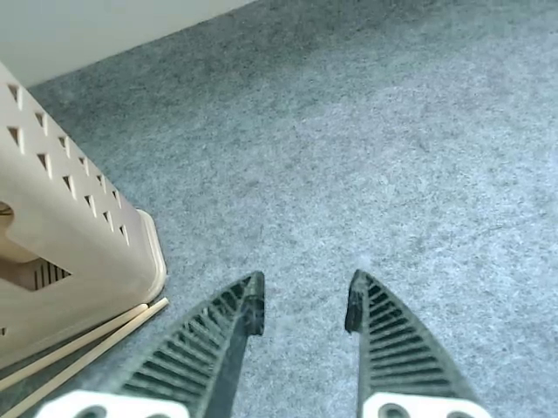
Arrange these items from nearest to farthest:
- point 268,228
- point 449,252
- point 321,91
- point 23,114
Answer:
point 23,114
point 449,252
point 268,228
point 321,91

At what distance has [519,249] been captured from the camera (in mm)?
226

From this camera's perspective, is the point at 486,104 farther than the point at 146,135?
No

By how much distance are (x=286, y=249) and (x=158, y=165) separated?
12.8cm

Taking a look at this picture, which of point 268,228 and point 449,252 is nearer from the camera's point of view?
point 449,252

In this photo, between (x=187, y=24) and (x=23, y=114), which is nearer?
(x=23, y=114)

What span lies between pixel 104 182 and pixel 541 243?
251 mm

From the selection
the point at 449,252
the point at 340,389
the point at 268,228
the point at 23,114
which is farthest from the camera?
the point at 268,228

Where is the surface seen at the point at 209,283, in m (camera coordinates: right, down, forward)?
(-0.050, 0.046, 0.245)

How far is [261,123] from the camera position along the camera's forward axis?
12.16 inches

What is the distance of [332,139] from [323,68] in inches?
3.08

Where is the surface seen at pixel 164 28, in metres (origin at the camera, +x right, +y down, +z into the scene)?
(-0.121, -0.175, 0.382)

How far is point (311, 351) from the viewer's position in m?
0.215

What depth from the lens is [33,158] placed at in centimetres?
15.6

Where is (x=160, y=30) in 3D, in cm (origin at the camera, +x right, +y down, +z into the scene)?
(-12.4, -17.4, 38.2)

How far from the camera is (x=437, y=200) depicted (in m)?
0.251

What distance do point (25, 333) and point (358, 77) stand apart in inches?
11.29

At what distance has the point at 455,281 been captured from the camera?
8.72 inches

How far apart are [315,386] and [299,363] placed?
1.4 cm

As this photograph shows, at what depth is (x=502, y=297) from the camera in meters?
0.213

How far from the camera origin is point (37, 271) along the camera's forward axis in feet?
0.629

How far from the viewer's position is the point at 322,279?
235 mm

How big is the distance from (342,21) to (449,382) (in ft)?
1.125
